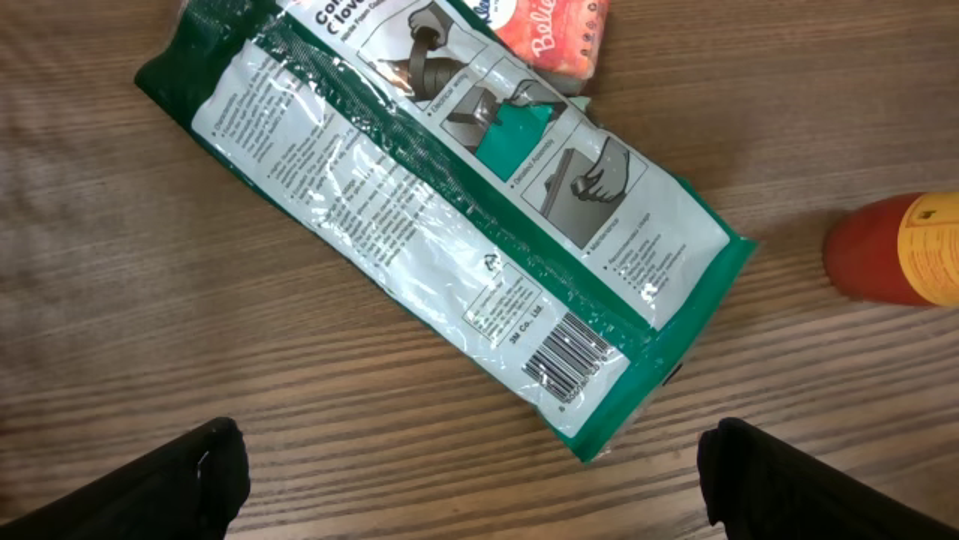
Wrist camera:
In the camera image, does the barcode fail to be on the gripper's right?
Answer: No
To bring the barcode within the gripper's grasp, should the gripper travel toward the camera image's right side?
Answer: Yes
